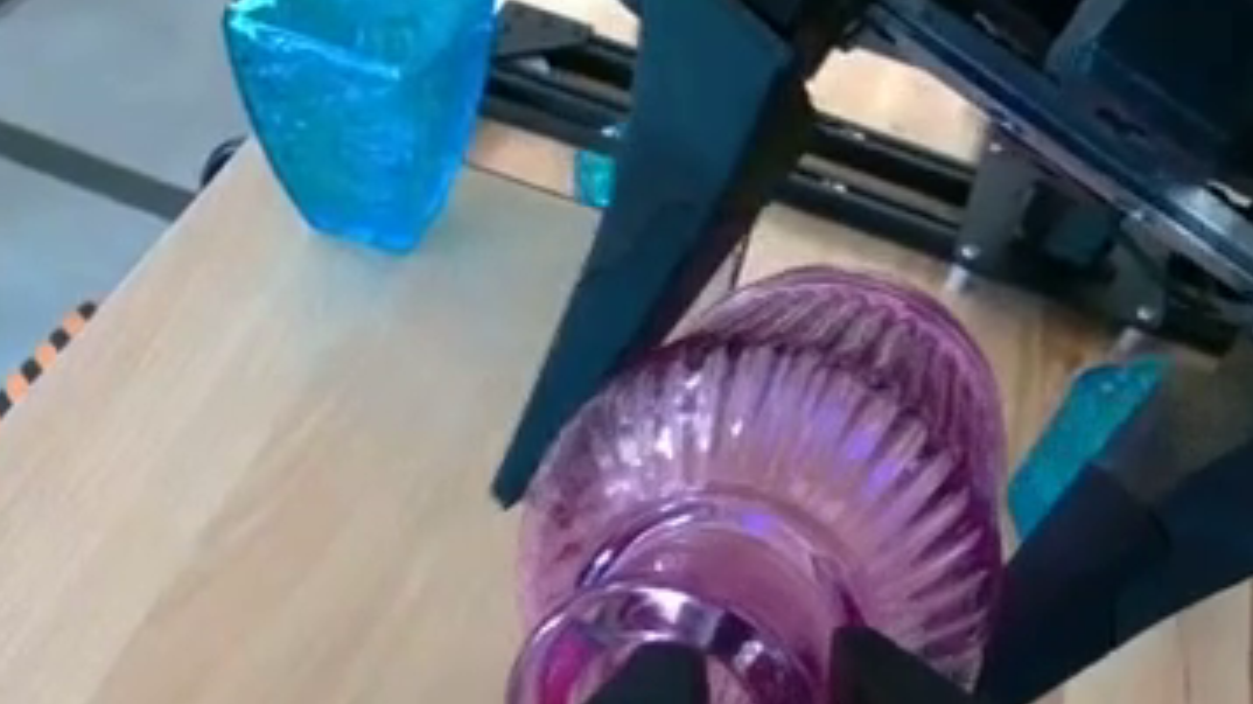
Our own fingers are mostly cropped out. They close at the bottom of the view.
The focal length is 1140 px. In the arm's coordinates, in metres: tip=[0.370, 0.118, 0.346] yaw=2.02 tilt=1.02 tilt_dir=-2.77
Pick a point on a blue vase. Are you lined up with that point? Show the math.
Blue vase: pixel (358, 22)
Going straight down, the gripper lands at: (783, 680)
Gap right in the picture ≈ -0.099 m
Gap up in the picture ≈ 0.272 m
Picture right, in the arm's axes = (cos(yaw), sin(yaw)) = (cos(2.02), sin(2.02)) = (-0.434, 0.901)
Picture up, in the arm's axes = (-sin(yaw), cos(yaw)) = (-0.901, -0.434)
Move = gap right · picture right + gap up · picture up = -0.099 · (-0.434, 0.901) + 0.272 · (-0.901, -0.434) = (-0.202, -0.207) m
New position = tip + move = (0.370, 0.118) + (-0.202, -0.207) = (0.168, -0.089) m
Distance to move = √((-0.202)² + (-0.207)²) = 0.289 m
Lined up (within 0.02 m)? 0.289 ≥ 0.02, so no
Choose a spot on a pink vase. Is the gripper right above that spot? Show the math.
Pink vase: pixel (761, 502)
Going straight down, the gripper lands at: (783, 680)
Gap right in the picture ≈ -0.001 m
Gap up in the picture ≈ 0.021 m
Picture right, in the arm's axes = (cos(yaw), sin(yaw)) = (cos(2.02), sin(2.02)) = (-0.434, 0.901)
Picture up, in the arm's axes = (-sin(yaw), cos(yaw)) = (-0.901, -0.434)
Move = gap right · picture right + gap up · picture up = -0.001 · (-0.434, 0.901) + 0.021 · (-0.901, -0.434) = (-0.018, -0.010) m
New position = tip + move = (0.370, 0.118) + (-0.018, -0.010) = (0.352, 0.108) m
Distance to move = √((-0.018)² + (-0.010)²) = 0.021 m
Lined up (within 0.02 m)? 0.021 ≥ 0.02, so no
